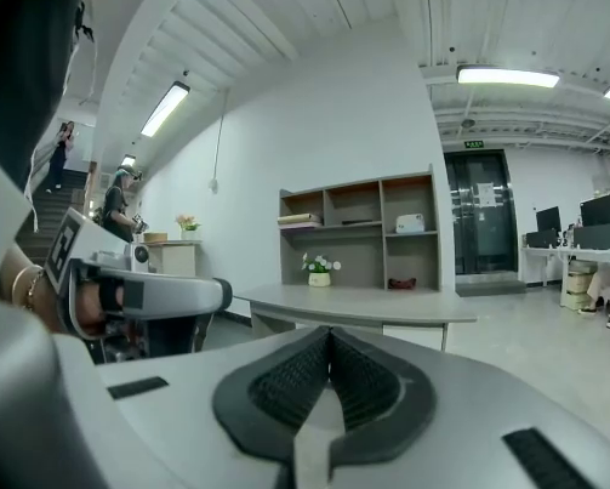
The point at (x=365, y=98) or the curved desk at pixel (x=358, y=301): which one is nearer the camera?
The curved desk at pixel (x=358, y=301).
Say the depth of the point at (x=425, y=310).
51.8 centimeters.
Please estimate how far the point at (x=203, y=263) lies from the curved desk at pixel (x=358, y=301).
175.4 centimeters.
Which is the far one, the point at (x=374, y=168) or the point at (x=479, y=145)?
The point at (x=479, y=145).
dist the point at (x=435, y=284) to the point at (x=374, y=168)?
73.3 centimeters.
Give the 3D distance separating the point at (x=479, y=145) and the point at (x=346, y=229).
301.3 centimeters.
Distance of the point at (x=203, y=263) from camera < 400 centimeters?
Yes.
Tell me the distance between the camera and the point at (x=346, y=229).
105.3 centimeters.
